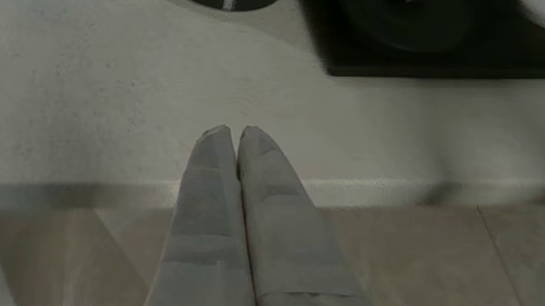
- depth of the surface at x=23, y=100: 445mm
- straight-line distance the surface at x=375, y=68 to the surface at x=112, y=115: 249mm
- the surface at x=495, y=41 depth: 626mm
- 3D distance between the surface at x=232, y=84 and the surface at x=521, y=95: 289mm
